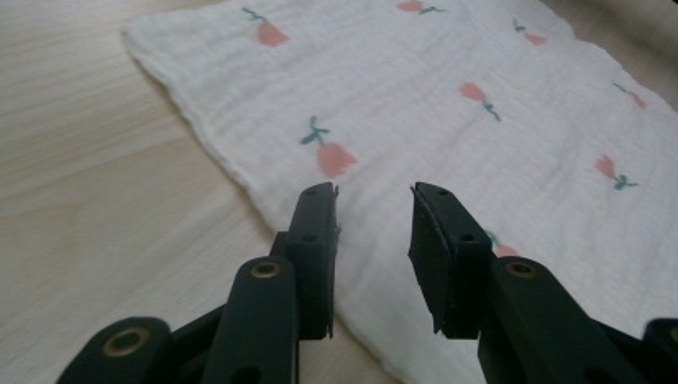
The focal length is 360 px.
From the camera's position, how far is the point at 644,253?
176mm

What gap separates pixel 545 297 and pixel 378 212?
86 millimetres

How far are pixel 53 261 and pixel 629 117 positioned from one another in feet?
1.045

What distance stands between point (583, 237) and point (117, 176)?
201 millimetres

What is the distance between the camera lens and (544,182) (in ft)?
0.596

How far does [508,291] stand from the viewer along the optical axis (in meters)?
0.063

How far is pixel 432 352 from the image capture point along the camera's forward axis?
123 millimetres

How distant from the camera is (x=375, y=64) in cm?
18.9

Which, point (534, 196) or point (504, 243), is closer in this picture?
point (504, 243)

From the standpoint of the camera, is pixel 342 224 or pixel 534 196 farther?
pixel 534 196

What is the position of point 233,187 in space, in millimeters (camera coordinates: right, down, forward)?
(-39, -2, 131)

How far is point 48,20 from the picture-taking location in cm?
14.4

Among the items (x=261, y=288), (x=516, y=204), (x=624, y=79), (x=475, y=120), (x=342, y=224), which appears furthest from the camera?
(x=624, y=79)

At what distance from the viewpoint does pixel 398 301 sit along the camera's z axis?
0.420 ft

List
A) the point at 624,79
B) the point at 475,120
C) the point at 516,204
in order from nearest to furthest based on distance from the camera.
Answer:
the point at 516,204, the point at 475,120, the point at 624,79

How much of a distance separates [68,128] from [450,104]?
0.170 meters

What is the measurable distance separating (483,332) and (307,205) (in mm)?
47

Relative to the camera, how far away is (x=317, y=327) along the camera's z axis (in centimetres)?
7.3

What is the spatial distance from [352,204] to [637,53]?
31.1 cm

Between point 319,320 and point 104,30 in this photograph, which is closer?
point 319,320

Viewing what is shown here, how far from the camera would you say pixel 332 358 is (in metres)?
0.112

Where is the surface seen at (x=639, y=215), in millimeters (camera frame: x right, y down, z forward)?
(161, 13, 189)

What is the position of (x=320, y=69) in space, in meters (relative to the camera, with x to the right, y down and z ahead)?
(-0.009, -0.060, 0.175)
